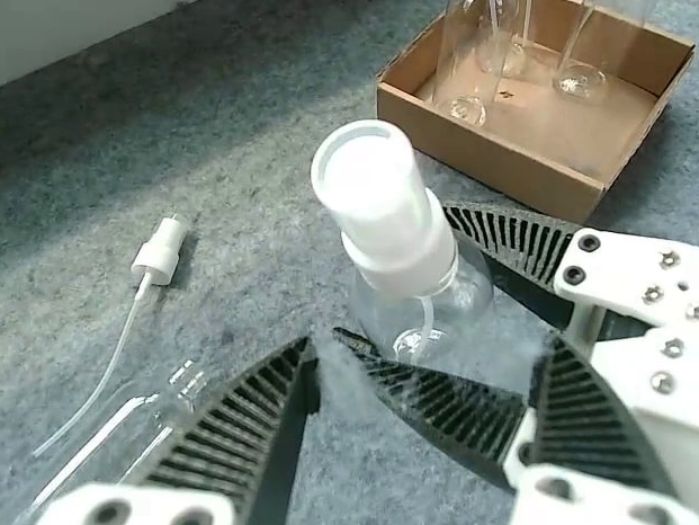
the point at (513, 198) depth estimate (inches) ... 13.0
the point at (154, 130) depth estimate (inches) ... 14.6
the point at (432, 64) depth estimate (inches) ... 15.1
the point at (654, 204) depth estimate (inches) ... 12.7
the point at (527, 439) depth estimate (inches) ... 4.6
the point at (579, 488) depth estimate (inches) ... 3.1
